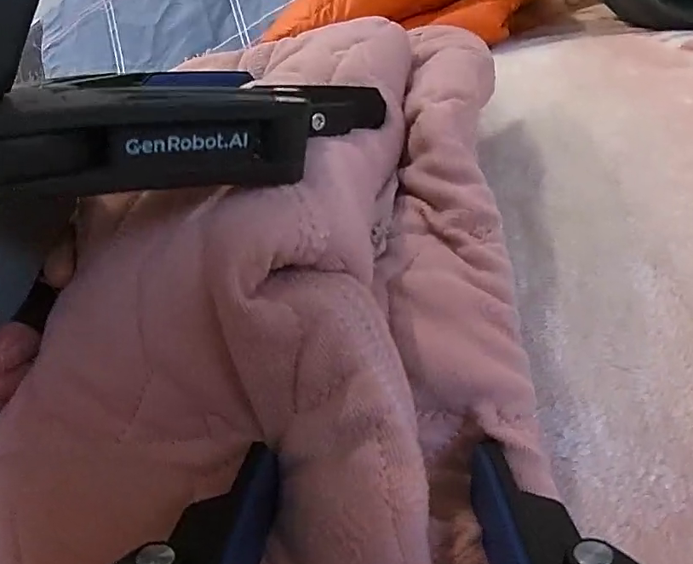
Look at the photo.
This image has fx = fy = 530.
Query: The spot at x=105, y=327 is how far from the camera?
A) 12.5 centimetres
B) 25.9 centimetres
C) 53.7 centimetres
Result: A
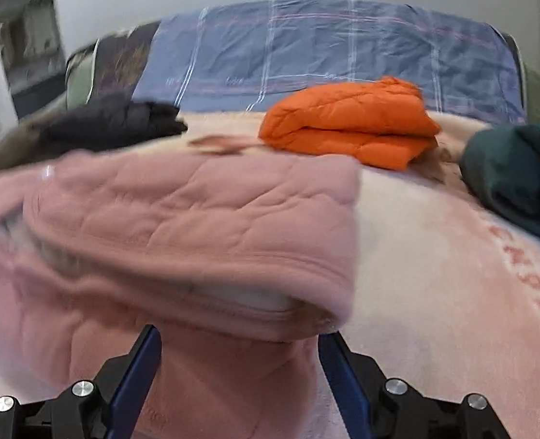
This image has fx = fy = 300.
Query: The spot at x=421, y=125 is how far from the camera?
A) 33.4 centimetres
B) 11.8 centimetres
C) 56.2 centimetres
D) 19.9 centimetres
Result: A
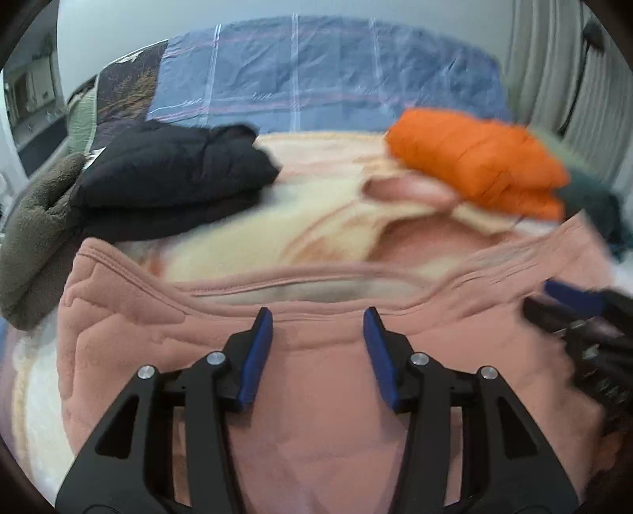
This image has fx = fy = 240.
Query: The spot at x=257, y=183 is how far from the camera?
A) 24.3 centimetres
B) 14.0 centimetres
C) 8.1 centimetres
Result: A
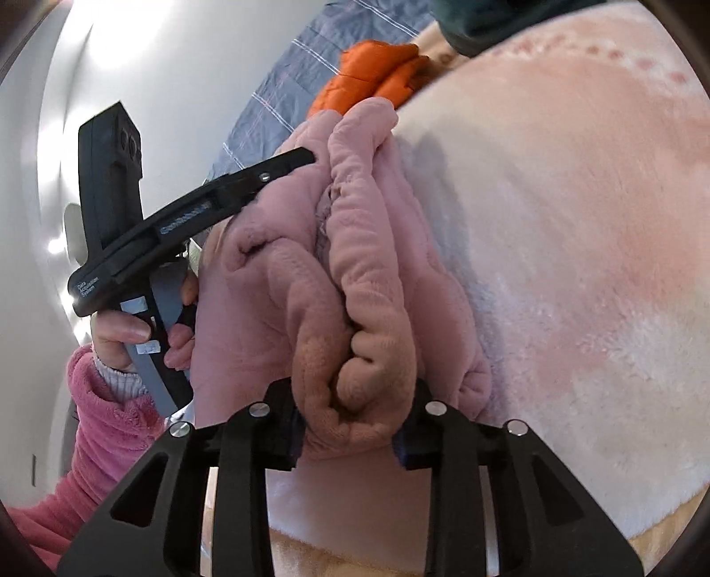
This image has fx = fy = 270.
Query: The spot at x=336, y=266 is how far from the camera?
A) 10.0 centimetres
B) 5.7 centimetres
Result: A
